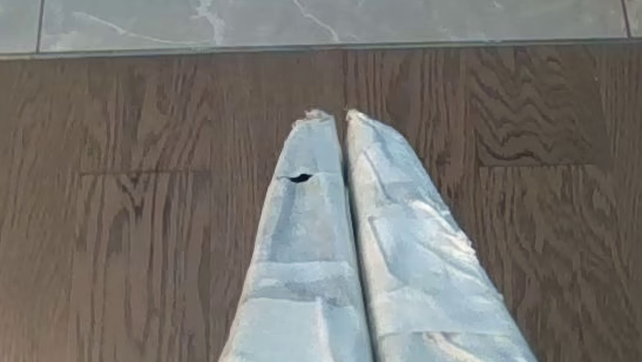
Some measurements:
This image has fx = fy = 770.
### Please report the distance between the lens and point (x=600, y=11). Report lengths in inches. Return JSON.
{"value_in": 32.2}

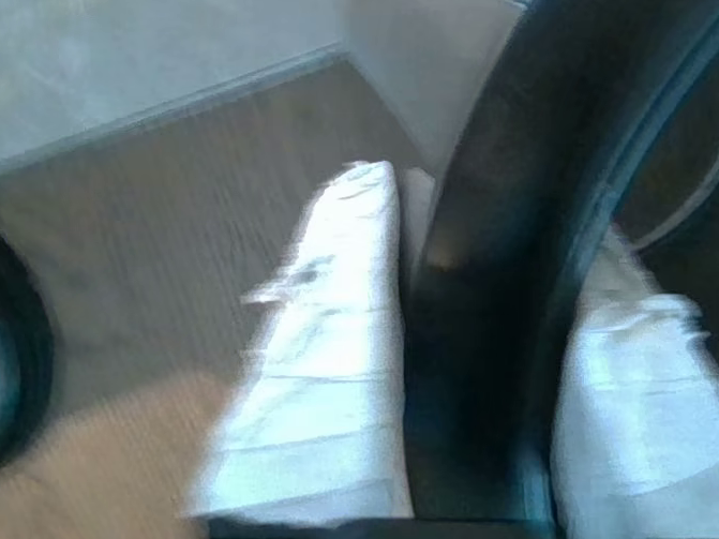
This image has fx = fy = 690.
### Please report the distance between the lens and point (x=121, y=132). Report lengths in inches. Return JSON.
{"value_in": 17.7}

